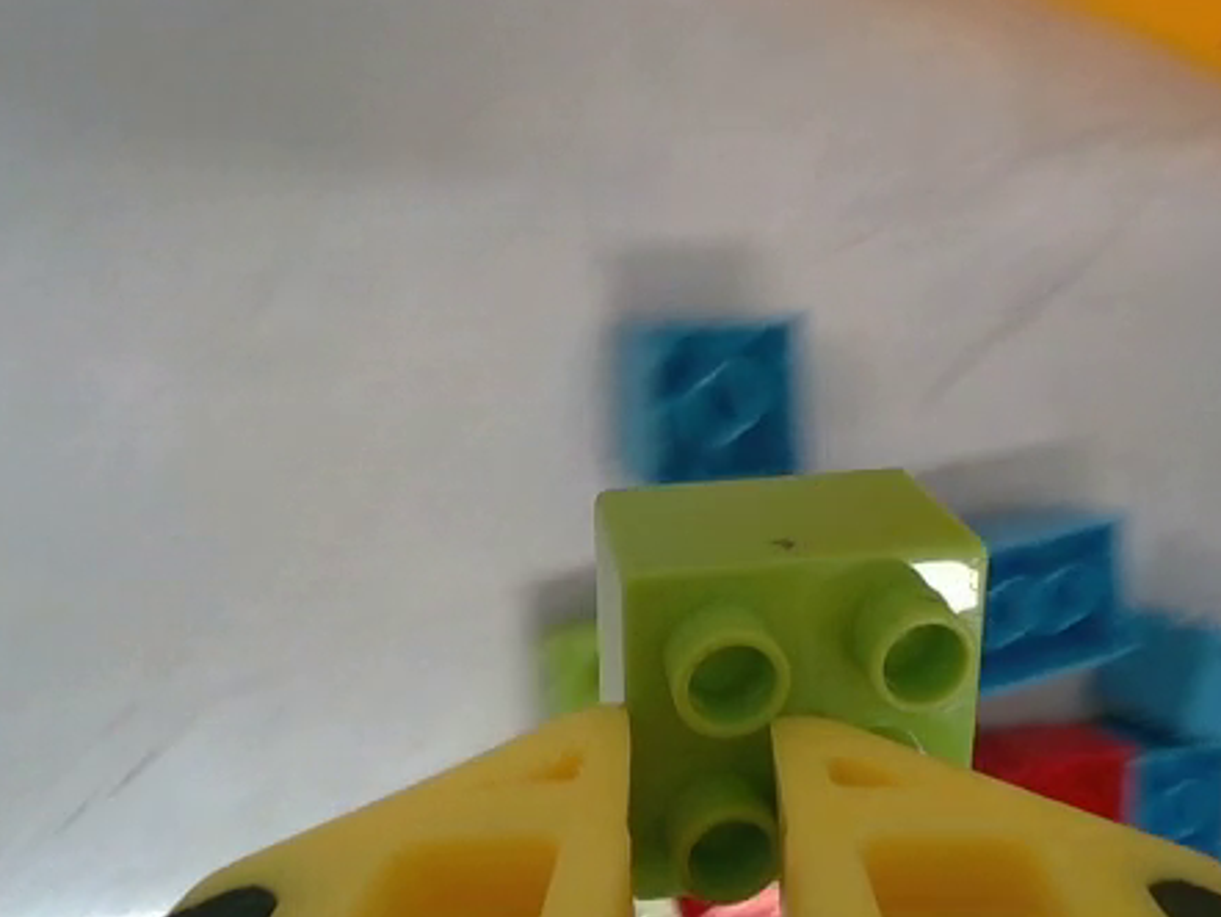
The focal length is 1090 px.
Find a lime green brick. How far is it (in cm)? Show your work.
Pixel: (785, 609)
Opposite edges: (626, 698), (976, 672)
Size in pixels = √((976 - 626)² + (698 - 672)²) = 351 px
Actual size ≈ 2.9 cm
Distance from the camera = focal length · actual size / size in pixels = 1090 · 2.9 / 351 = 9.0 cm
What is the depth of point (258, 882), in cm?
6.3
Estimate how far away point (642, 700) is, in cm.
8.6
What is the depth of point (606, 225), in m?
0.215
